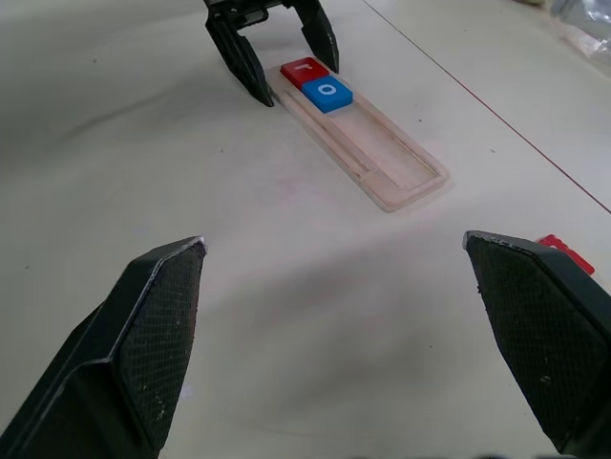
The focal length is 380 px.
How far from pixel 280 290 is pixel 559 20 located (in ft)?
1.413

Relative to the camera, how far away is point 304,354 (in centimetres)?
17.7

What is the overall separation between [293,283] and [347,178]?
9.1 centimetres

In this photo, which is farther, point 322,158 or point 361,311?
point 322,158

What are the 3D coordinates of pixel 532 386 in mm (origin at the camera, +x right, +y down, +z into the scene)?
(47, 32, 75)

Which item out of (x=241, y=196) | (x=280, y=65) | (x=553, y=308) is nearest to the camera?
(x=553, y=308)

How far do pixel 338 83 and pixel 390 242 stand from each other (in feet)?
0.506

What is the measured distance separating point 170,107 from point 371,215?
0.182 metres

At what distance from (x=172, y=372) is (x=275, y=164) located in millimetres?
201

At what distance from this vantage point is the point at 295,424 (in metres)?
0.156

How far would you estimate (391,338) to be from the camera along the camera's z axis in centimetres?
18.3

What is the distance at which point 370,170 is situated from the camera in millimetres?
262

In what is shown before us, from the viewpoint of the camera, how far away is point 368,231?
0.229m

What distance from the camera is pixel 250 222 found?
0.231 m

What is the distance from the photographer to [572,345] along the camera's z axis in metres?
0.064

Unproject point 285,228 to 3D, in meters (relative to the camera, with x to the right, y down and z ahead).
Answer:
(-0.009, -0.001, 0.229)

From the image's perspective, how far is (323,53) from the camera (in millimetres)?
325

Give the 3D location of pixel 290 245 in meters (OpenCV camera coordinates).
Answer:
(-0.006, 0.009, 0.220)

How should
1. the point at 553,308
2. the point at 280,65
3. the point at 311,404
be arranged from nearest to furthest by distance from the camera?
the point at 553,308 < the point at 311,404 < the point at 280,65

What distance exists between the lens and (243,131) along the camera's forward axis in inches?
11.16

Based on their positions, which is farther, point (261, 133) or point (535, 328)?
point (261, 133)

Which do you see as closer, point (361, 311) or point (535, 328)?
point (535, 328)

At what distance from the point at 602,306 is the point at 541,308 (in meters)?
0.010
